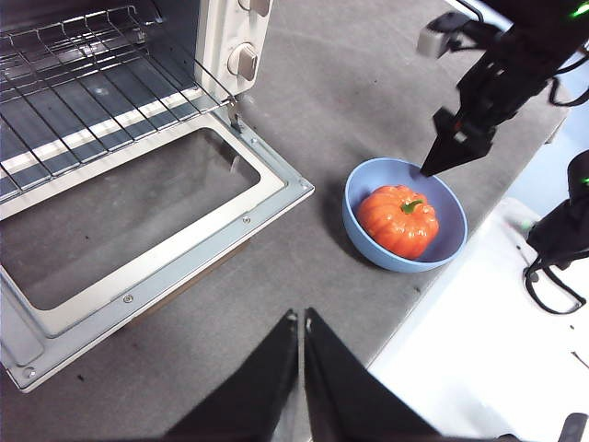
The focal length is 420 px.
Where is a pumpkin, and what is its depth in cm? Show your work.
Pixel: (398, 219)
Edge pixels: (366, 197), (431, 240)
Span in pixels = √((431 - 366)² + (240 - 197)²) = 78 px
Real span ≈ 8.3 cm
Distance from the camera = focal length · real span / span in pixels = 420 · 8.3 / 78 = 44.7 cm
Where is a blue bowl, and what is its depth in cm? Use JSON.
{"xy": [363, 190], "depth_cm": 47.6}
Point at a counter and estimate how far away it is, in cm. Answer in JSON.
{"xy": [304, 83], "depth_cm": 59.4}
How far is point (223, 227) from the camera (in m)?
0.377
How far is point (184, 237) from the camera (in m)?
0.363
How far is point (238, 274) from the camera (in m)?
0.402
